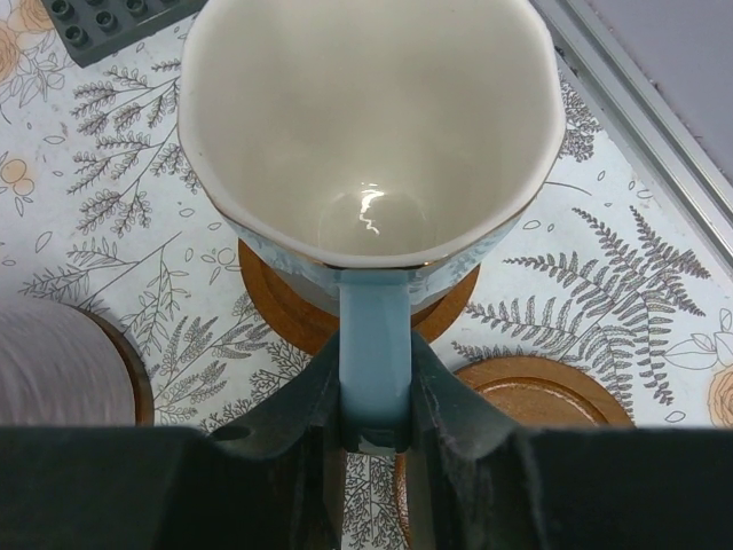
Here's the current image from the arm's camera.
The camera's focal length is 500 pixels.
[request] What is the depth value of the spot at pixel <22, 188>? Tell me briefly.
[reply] The camera is 242 millimetres from the spot at pixel <22, 188>.
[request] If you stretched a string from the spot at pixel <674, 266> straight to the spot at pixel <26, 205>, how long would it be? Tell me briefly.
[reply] roughly 312 millimetres
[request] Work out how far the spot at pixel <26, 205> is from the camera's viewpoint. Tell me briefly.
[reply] Estimated at 240 millimetres.
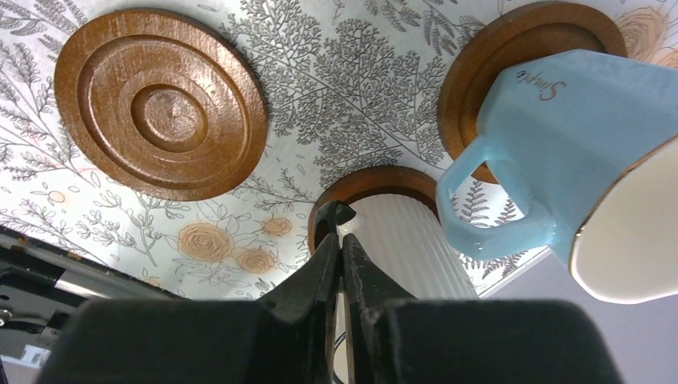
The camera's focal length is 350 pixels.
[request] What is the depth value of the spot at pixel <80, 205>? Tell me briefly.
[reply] The camera is 230 millimetres from the spot at pixel <80, 205>.
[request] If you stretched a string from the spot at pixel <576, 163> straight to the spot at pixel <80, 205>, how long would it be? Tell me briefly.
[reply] roughly 280 millimetres
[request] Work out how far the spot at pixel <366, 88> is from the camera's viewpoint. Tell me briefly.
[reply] Estimated at 202 millimetres.
